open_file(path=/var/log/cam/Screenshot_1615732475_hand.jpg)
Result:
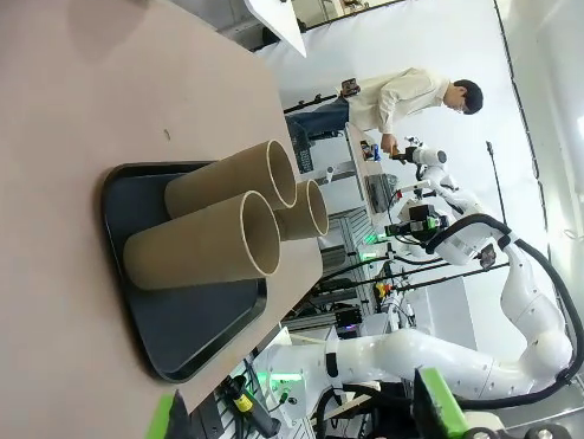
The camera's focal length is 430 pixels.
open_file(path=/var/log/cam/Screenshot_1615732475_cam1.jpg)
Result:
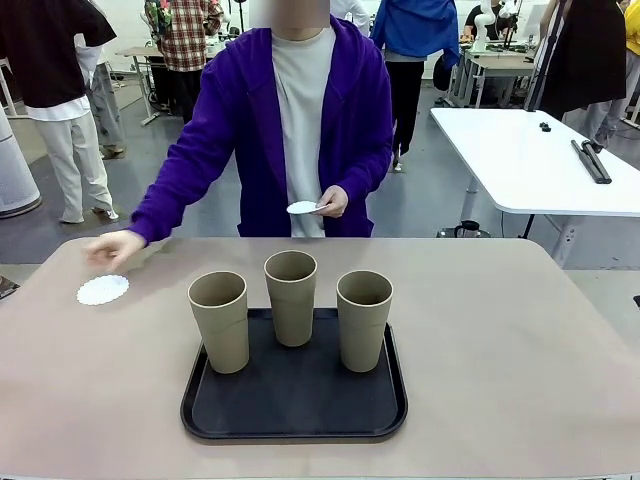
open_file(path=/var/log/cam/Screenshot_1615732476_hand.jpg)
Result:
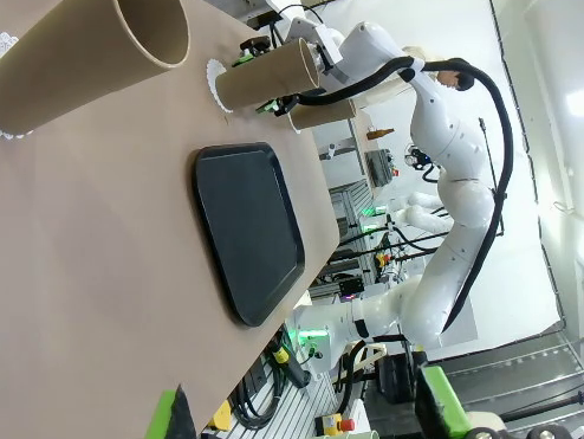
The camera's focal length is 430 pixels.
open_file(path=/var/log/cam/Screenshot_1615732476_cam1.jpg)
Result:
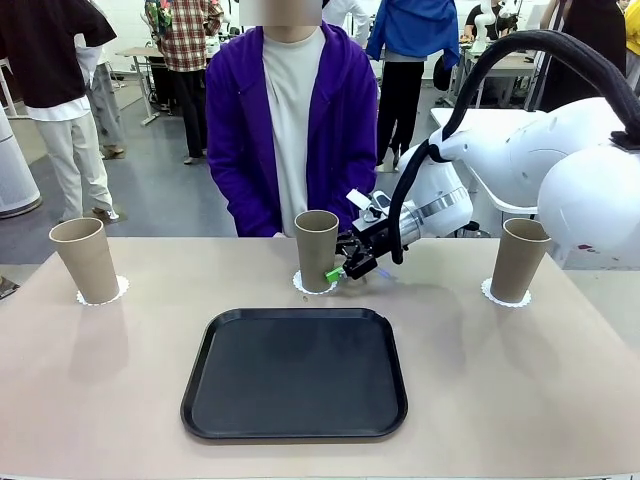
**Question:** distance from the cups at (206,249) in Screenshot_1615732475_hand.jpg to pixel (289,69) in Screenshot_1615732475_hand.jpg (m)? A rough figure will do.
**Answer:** The direct distance between the cups at (206,249) in Screenshot_1615732475_hand.jpg and pixel (289,69) in Screenshot_1615732475_hand.jpg works out to 3.2 m.

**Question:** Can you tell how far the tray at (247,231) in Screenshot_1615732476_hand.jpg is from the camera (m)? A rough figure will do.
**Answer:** The depth of the tray at (247,231) in Screenshot_1615732476_hand.jpg is 0.7 m.

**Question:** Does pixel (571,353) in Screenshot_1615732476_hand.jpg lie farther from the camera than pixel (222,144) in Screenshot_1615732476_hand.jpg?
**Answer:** Yes

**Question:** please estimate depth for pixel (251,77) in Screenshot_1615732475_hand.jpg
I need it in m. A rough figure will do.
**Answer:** In camera coordinates, pixel (251,77) in Screenshot_1615732475_hand.jpg has a depth of 1.0 m.

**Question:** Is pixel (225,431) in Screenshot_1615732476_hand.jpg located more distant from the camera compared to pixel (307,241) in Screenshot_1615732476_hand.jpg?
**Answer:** No

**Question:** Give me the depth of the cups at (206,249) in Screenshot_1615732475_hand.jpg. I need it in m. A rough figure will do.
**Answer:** Relative to the camera, the cups at (206,249) in Screenshot_1615732475_hand.jpg sits at a depth of 0.4 m.

